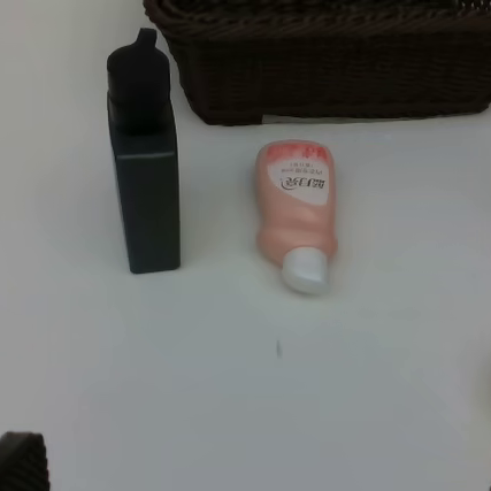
<question>The bottle @ (x=145, y=183) stays put; if you carried the tube @ (x=296, y=212) there, would you move it right or left across the image?
[1] right [2] left</question>
<answer>2</answer>
<question>In this gripper camera view, is the tube @ (x=296, y=212) too wide to fit between fingers that open to 2 centimetres?
[1] Yes [2] No</question>
<answer>1</answer>
<question>Can you confirm whether the bottle @ (x=145, y=183) is narrower than 2 centimetres?
[1] No [2] Yes</question>
<answer>1</answer>
